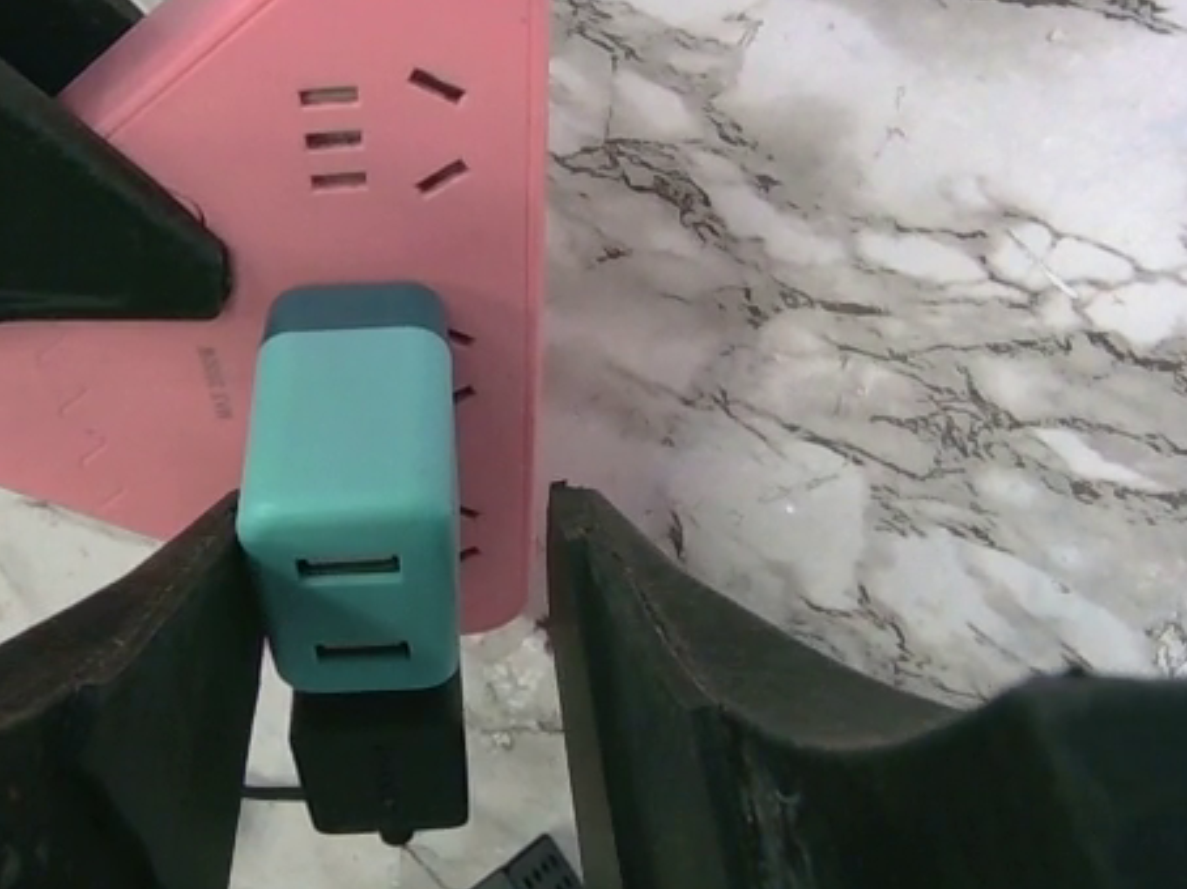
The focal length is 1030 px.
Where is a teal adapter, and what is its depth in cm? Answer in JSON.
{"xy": [349, 477], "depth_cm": 12.2}
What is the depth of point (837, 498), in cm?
20.5
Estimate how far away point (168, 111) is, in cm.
13.3
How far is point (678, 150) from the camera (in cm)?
22.8
